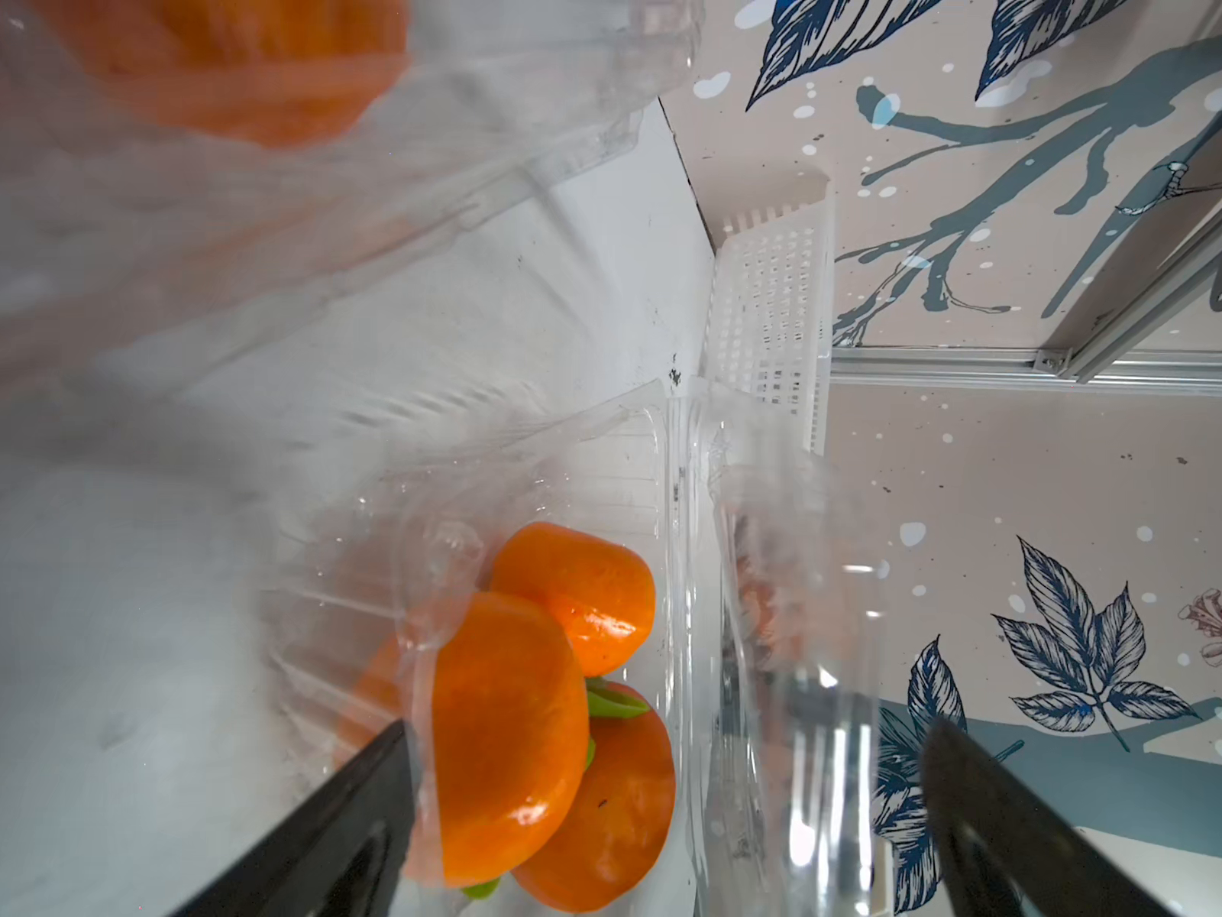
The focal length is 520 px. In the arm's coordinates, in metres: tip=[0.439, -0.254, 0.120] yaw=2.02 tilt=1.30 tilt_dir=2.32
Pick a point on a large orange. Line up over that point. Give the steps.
Large orange: at (510, 704)
Spot straight below the gripper: (263, 651)
Offset right in the image ≈ 0.018 m
Offset up in the image ≈ -0.014 m
Image right, in the arm's axes = (cos(yaw), sin(yaw)) = (cos(2.02), sin(2.02)) = (-0.434, 0.901)
Image up, in the arm's axes = (-sin(yaw), cos(yaw)) = (-0.901, -0.434)
Move = offset right × image right + offset up × image up = 0.018 × (-0.434, 0.901) + (-0.014) × (-0.901, -0.434) = (0.005, 0.022) m
Goal = tip + move = (0.439, -0.254) + (0.005, 0.022) = (0.444, -0.232) m
Distance to move = √(0.005² + 0.022²) = 0.023 m
Lined up before the move (within 0.02 m)? 0.023 ≥ 0.02, so no
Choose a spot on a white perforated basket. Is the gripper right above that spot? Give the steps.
White perforated basket: at (770, 316)
Spot straight below the gripper: (263, 651)
Offset right in the image ≈ 0.386 m
Offset up in the image ≈ 0.093 m
Image right, in the arm's axes = (cos(yaw), sin(yaw)) = (cos(2.02), sin(2.02)) = (-0.434, 0.901)
Image up, in the arm's axes = (-sin(yaw), cos(yaw)) = (-0.901, -0.434)
Move = offset right × image right + offset up × image up = 0.386 × (-0.434, 0.901) + 0.093 × (-0.901, -0.434) = (-0.251, 0.307) m
Goal = tip + move = (0.439, -0.254) + (-0.251, 0.307) = (0.188, 0.053) m
Distance to move = √((-0.251)² + 0.307²) = 0.397 m
Lined up (within 0.02 m)? 0.397 ≥ 0.02, so no
